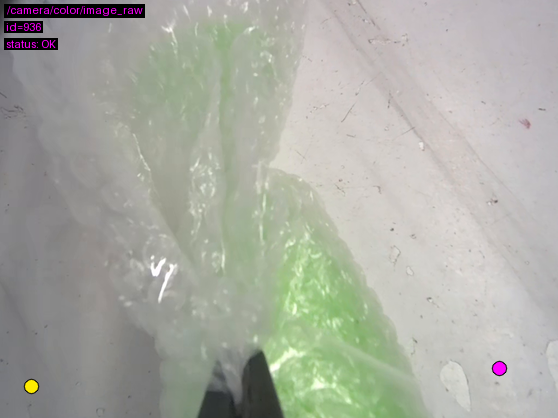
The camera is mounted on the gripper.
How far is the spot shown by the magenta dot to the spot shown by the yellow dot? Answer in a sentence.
The 3D distance between the spot shown by the magenta dot and the spot shown by the yellow dot comes to 22.8 cm.
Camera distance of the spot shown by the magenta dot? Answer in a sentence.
The spot shown by the magenta dot lies at roughly 18.6 cm from the camera.
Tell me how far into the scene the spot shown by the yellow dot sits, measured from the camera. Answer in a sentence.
Seen from the camera, the spot shown by the yellow dot lies at a depth of 19.1 cm.
